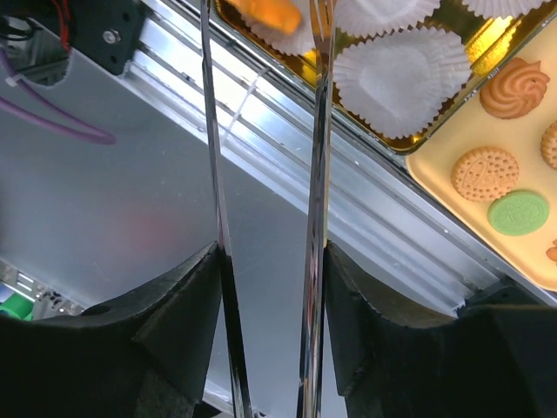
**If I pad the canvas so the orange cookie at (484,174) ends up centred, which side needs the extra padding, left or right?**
right

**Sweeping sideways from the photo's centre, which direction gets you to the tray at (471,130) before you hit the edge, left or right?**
right

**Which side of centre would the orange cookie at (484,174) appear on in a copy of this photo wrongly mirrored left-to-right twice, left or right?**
right

